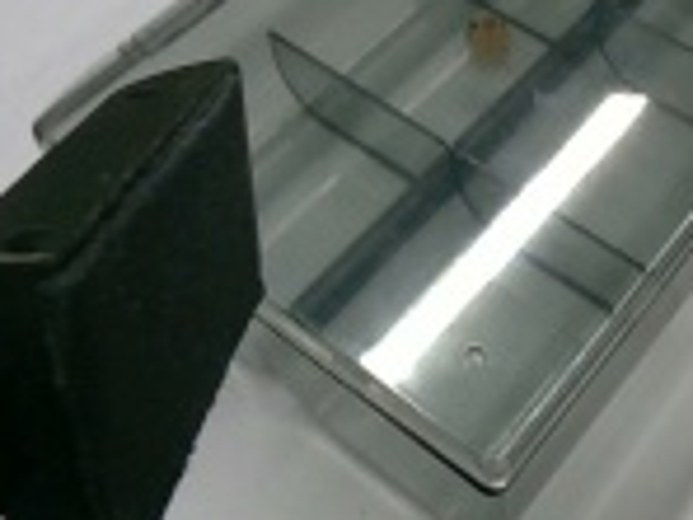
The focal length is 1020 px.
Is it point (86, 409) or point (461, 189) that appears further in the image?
point (461, 189)

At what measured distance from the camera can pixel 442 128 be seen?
10.47 inches

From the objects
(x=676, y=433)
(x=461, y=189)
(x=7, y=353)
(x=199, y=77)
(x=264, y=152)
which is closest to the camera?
(x=7, y=353)

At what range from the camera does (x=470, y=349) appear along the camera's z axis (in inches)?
9.19

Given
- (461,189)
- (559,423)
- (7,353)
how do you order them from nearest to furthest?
(7,353) → (559,423) → (461,189)

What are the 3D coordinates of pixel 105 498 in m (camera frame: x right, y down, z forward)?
(-0.018, 0.018, 0.083)

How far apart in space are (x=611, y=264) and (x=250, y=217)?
0.411ft

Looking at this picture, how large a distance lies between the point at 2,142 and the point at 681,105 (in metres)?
0.179

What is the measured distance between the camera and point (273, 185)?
264 millimetres

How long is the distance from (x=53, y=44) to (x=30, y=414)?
24.0 centimetres

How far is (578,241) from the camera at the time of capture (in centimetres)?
21.8

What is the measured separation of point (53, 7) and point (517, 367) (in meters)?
0.177

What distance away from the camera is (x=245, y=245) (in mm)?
108

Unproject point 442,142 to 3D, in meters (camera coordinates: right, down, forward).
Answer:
(0.022, -0.027, 0.233)

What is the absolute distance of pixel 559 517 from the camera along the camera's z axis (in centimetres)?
21.1

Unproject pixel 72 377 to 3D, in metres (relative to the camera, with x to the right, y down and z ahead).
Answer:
(-0.019, 0.008, 0.078)

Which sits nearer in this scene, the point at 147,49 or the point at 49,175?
the point at 49,175

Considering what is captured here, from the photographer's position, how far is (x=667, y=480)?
8.30 inches

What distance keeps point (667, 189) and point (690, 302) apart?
0.032m

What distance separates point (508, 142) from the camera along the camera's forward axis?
0.255 meters

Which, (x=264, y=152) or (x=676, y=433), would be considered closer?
(x=676, y=433)

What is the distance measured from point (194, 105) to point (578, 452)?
14.6 cm

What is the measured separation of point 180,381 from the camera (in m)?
0.094
